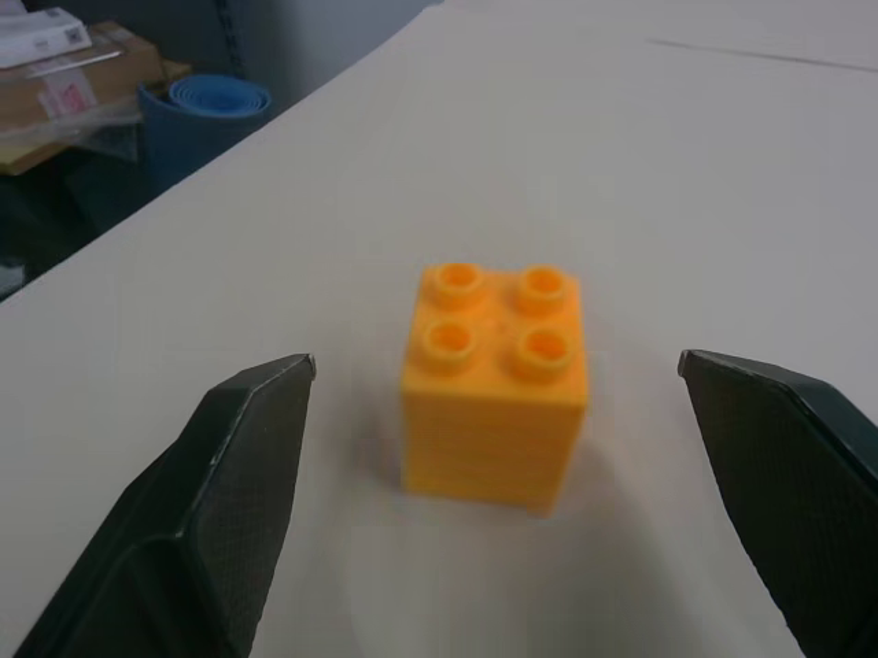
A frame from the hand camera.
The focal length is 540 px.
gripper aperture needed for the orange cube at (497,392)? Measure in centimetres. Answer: about 3.1cm
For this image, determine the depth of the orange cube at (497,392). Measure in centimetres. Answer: about 8.8cm
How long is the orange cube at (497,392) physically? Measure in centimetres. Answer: about 4.6cm
